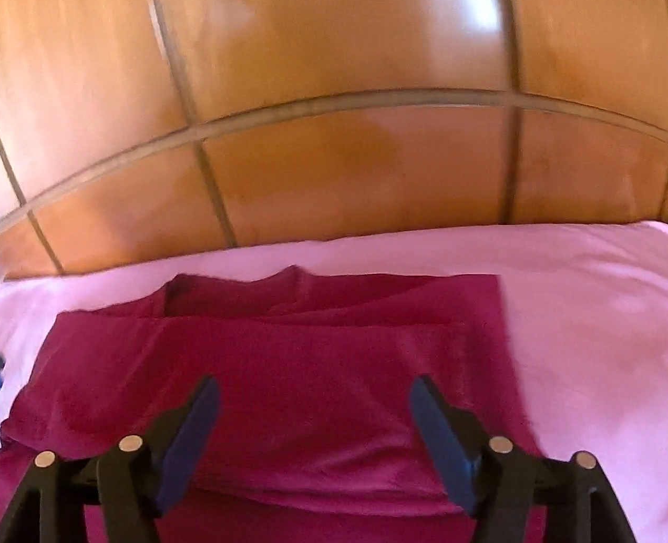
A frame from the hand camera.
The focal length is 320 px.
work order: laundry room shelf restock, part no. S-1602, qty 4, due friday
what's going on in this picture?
a gripper's two fingers are reaching over a folded piece of dark red cloth that's lying on a pink sheet, with a shiny brown panelled surface behind it.
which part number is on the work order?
S-1602
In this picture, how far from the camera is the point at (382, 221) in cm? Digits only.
41.1
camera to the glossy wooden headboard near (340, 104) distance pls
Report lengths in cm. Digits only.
32.8
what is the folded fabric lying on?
a pink sheet, probably on a bed
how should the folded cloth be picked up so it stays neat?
pinch through all the layers at the folded edge and lift slowly, keeping it level.
